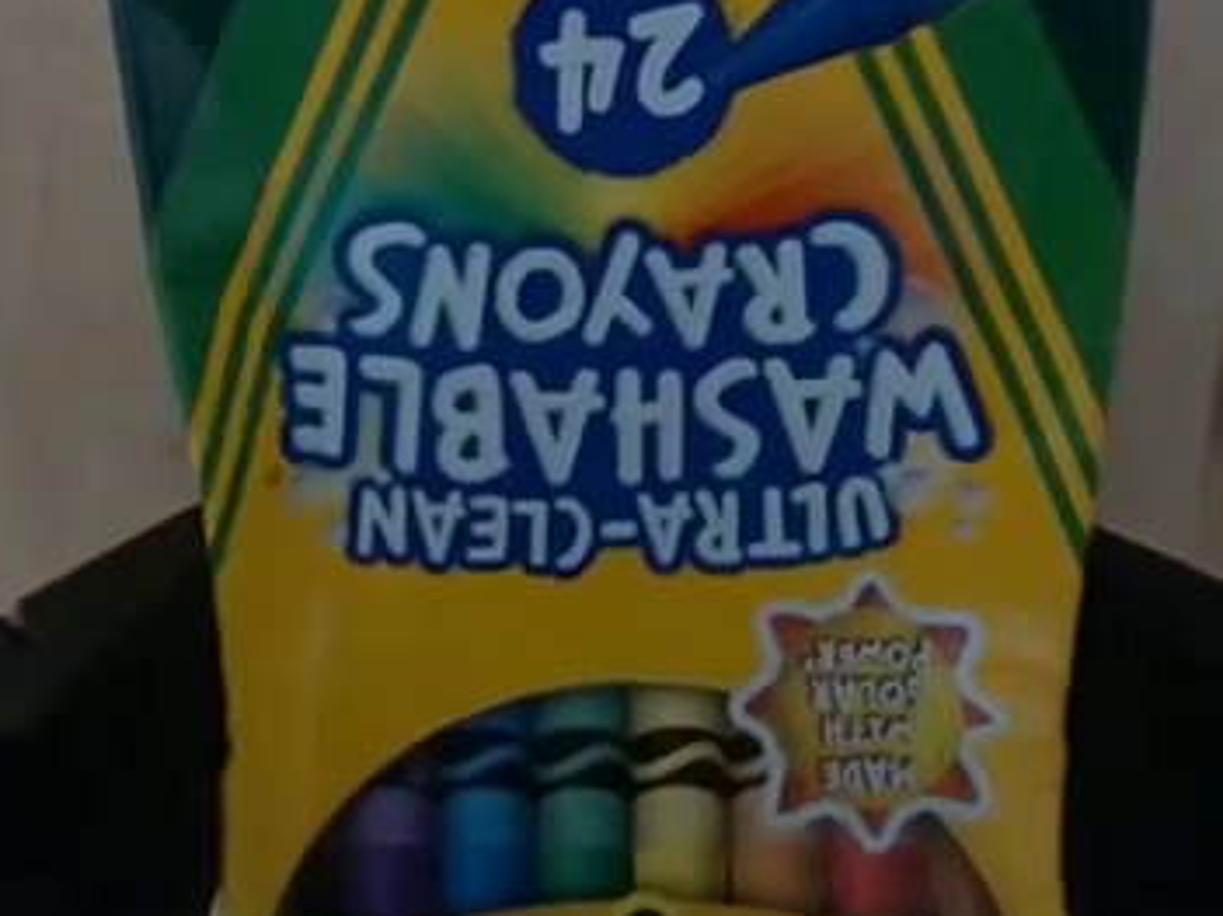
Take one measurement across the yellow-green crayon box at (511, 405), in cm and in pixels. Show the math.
Real size ≈ 6.7 cm
Edge pixels: (189, 405), (1102, 405)
Size in the image = 1102 - 189 = 913 px
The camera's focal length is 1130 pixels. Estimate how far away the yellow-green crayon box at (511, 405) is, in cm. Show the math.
Distance from the camera = focal length * real size / size in the image = 1130 * 6.7 / 913 = 8.3 cm
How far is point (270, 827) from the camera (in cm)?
8.9
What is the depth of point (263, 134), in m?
0.080
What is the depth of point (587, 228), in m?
0.082
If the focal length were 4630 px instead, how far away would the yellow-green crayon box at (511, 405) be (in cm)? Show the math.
Distance from the camera = focal length * real size / size in the image = 4630 * 6.7 / 913 = 34.0 cm
